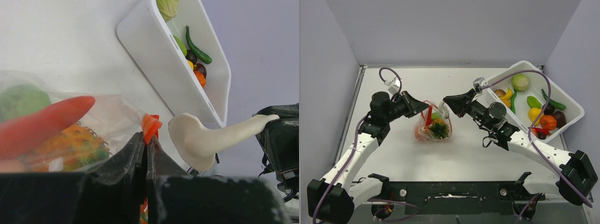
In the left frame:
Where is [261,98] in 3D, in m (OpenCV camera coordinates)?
(0.426, -0.052, 0.756)

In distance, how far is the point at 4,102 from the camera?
297 mm

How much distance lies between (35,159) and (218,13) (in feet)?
2.56

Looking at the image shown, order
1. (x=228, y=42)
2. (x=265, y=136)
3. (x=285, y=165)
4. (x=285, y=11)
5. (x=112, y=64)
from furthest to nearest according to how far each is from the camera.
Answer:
(x=228, y=42)
(x=285, y=11)
(x=112, y=64)
(x=285, y=165)
(x=265, y=136)

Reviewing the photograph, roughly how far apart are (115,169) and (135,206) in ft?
0.06

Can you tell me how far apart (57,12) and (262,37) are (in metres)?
0.66

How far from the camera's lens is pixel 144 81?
1.885 ft

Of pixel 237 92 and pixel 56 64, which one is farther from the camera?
pixel 237 92

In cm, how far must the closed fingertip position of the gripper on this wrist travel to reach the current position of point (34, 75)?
28.2

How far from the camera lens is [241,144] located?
833 mm

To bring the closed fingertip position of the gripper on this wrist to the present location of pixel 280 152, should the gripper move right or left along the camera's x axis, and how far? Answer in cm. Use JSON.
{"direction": "right", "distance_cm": 12.7}

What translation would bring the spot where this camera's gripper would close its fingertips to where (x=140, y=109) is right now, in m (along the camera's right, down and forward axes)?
(-0.022, -0.025, 0.384)

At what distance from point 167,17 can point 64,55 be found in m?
0.36

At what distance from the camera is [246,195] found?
1.24 inches

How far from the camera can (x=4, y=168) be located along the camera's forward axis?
0.27 meters

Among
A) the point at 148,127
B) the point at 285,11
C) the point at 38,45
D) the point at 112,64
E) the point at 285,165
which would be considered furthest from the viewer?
the point at 285,11

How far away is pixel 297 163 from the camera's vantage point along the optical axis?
0.20 m

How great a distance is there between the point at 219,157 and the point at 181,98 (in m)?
0.46

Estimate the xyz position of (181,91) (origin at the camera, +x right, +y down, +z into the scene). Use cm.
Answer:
(8.8, -5.5, 54.6)

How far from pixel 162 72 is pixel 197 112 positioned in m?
0.16

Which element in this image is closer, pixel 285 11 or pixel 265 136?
pixel 265 136

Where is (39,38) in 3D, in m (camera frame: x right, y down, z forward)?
(-0.193, -0.131, 0.360)

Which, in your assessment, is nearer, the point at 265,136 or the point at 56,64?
the point at 265,136

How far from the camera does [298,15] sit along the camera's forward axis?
2.115 ft

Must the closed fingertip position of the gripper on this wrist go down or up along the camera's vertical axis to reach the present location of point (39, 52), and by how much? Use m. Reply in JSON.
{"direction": "up", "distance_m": 0.121}

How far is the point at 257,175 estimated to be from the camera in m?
0.83

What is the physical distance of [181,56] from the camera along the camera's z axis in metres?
0.46
